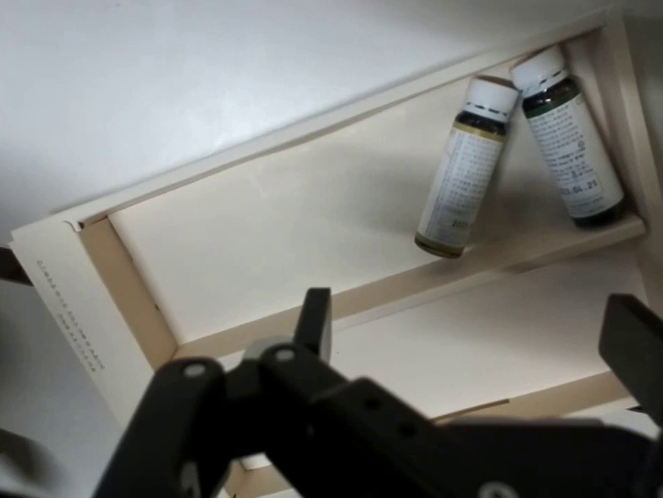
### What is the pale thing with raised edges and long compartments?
It is a shallow, cream-coloured box or tray with a divider.

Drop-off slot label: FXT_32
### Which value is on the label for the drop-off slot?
The drop-off slot label is FXT_32.

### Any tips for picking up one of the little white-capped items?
Grip gently around the middle.

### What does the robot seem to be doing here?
It seems to be picking up or placing small items in a divided box.

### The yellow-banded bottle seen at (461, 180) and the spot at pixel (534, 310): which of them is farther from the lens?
the spot at pixel (534, 310)

